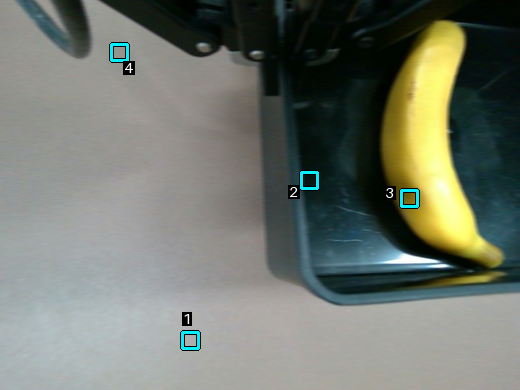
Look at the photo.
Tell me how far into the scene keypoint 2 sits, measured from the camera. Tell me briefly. Keypoint 2 has a depth from the camera of 0.203 m.
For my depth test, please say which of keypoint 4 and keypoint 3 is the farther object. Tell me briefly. As for keypoint 4 and keypoint 3, the farther away is keypoint 4.
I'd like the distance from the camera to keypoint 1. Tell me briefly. The depth of keypoint 1 is 0.214 m.
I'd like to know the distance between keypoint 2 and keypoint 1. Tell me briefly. The 3D distance between keypoint 2 and keypoint 1 comes to 0.135 m.
